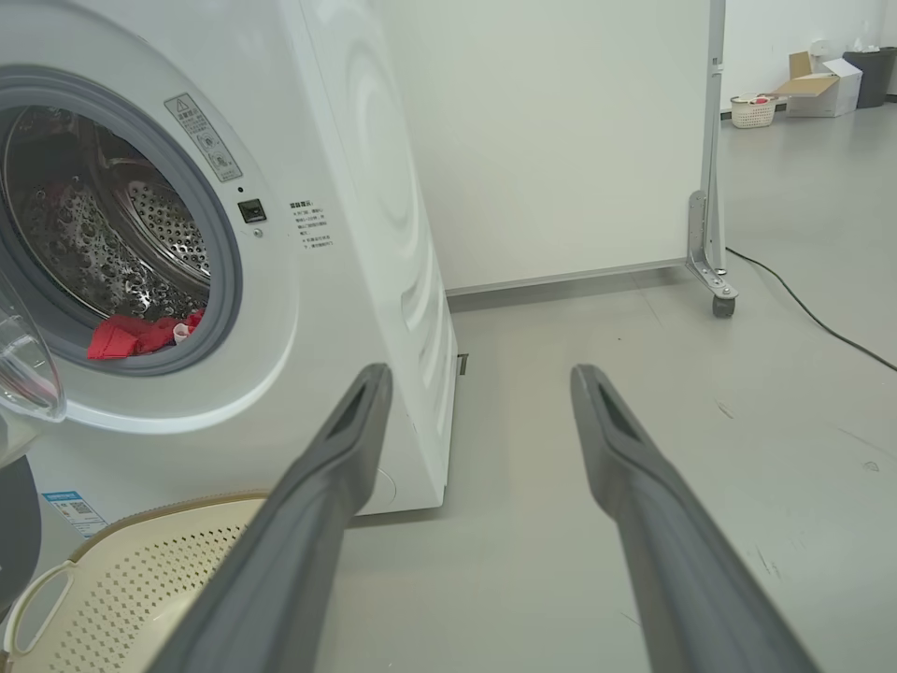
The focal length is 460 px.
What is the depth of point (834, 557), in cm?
49.3
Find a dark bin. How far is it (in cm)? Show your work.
Location: (872, 62)
Edge pixels: (871, 52), (878, 106)
Size in pixels = sqrt((878 - 871)^2 + (106 - 52)^2) = 54 px
True size: about 24.9 cm
Depth = focal length * true size / size in pixels = 460 * 24.9 / 54 = 212.1 cm
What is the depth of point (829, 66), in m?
2.123
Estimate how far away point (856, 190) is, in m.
1.369
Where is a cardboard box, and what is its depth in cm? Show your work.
Location: (822, 92)
Edge pixels: (786, 82), (858, 94)
Size in pixels = sqrt((858 - 786)^2 + (94 - 82)^2) = 73 px
True size: about 33.3 cm
Depth = focal length * true size / size in pixels = 460 * 33.3 / 73 = 209.8 cm
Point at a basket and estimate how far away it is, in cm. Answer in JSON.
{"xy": [137, 573], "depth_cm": 57.9}
